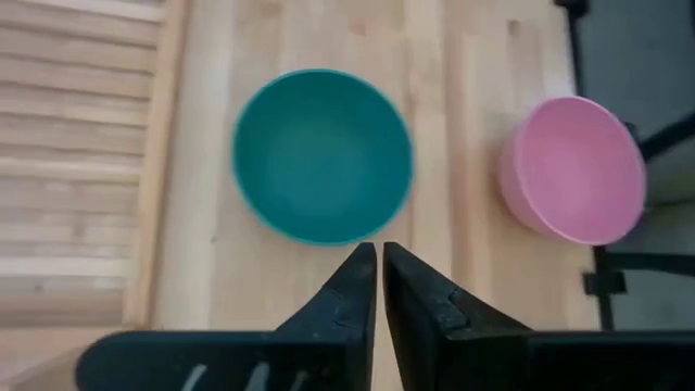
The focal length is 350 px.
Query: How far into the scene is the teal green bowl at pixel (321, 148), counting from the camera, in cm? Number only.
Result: 34.3
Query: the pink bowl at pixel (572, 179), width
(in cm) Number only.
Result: 15.7
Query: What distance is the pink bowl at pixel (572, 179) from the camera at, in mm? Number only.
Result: 418
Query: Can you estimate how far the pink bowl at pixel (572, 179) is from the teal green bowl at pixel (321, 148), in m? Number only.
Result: 0.305
